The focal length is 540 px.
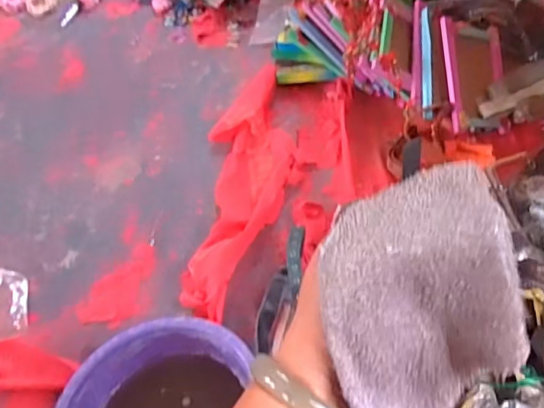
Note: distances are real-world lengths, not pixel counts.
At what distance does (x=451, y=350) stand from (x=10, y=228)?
1031 millimetres

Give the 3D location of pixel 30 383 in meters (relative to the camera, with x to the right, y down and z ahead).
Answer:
(-0.390, 0.297, 0.941)

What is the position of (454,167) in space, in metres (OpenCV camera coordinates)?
(0.105, -0.021, 0.299)

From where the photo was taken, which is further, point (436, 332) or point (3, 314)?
point (3, 314)

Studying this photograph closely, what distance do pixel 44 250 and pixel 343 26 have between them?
0.740 meters

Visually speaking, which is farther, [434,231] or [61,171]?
[61,171]

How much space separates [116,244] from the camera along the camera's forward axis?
108.2 cm

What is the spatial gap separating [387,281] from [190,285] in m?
0.699

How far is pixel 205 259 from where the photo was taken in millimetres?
952

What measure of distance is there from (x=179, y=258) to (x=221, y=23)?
0.703m

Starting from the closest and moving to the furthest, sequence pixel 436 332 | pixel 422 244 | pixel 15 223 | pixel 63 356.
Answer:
pixel 422 244, pixel 436 332, pixel 63 356, pixel 15 223

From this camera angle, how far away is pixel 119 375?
837mm

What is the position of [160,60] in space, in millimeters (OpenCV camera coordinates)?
(-266, -352, 1394)

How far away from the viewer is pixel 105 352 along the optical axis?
0.831 metres

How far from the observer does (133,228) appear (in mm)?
1095

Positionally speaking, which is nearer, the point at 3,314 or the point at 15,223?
the point at 3,314

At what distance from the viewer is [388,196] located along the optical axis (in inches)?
12.02

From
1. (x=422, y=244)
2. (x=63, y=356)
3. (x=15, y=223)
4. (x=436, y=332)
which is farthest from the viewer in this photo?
(x=15, y=223)

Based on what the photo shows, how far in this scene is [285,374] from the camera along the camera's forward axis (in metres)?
0.302

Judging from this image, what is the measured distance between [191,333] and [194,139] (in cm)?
51.3

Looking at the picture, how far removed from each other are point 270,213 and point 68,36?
835mm

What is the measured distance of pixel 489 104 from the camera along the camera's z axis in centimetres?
104.6

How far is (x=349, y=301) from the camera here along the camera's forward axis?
10.90 inches
